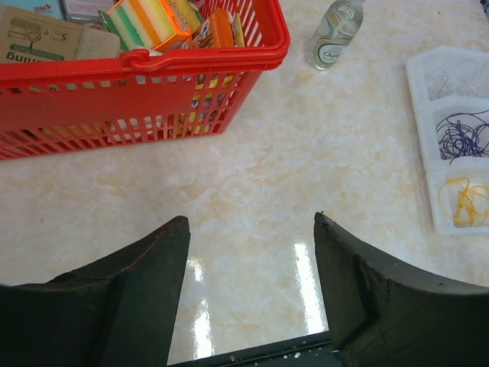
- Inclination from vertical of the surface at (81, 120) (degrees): 7°
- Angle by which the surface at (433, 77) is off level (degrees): 15°
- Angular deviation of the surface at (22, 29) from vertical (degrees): 84°
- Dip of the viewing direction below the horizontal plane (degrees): 70°
